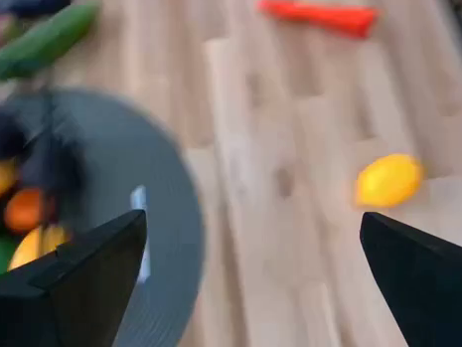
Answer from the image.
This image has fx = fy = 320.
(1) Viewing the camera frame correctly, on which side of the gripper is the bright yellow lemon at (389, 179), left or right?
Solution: right
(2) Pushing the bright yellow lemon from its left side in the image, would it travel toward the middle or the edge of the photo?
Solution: the edge
